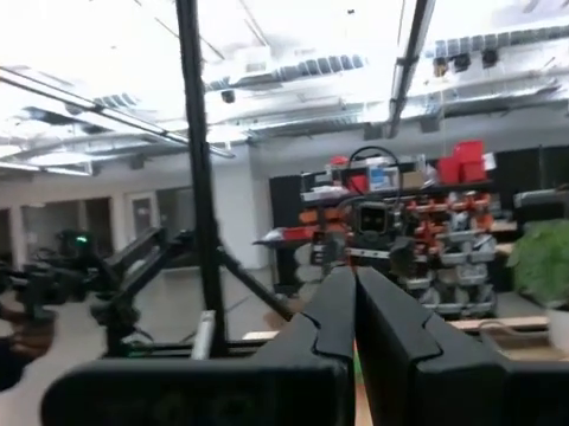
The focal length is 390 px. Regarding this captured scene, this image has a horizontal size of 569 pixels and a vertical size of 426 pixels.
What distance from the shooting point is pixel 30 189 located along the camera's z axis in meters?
5.171

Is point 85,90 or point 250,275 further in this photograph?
point 85,90

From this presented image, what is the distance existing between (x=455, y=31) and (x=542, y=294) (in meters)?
3.678

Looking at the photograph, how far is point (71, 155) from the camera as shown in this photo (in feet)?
17.018

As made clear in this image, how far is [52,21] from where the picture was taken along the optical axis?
345.1cm

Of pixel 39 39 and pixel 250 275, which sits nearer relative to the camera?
pixel 250 275

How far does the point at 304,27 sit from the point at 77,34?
2.054 meters

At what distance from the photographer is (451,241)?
2.167 m

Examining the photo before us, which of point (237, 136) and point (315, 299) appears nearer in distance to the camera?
point (315, 299)

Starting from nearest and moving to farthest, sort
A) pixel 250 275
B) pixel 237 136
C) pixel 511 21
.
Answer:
pixel 250 275 → pixel 511 21 → pixel 237 136

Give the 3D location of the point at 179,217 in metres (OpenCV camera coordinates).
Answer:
(-1.363, 0.055, 5.169)

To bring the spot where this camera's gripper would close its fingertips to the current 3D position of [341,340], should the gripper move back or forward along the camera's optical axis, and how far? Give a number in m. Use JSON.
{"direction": "back", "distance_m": 0.044}

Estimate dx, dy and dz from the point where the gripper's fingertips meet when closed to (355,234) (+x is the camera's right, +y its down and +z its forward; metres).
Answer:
(0.090, 0.015, 0.475)

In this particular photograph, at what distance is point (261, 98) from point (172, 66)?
42.36 inches

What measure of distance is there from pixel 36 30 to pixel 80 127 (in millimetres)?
1683

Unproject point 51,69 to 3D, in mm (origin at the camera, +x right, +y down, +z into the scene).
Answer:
(-2336, -1452, 4046)

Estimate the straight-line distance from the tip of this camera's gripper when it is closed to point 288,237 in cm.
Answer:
347.1

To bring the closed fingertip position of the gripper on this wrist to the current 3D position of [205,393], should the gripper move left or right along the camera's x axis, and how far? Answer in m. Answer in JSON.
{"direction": "left", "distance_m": 0.026}

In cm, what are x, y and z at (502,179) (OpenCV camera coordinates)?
(210.8, -32.8, 355.4)

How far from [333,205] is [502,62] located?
110.59 inches

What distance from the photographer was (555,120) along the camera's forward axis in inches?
164.21

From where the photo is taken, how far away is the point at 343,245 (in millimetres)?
547

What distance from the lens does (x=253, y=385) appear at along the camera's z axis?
35mm

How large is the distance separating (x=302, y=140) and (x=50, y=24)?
2.799 metres

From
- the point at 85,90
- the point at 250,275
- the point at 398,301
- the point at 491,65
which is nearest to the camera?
the point at 398,301

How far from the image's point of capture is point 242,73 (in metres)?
4.101

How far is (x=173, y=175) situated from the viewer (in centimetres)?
520.7
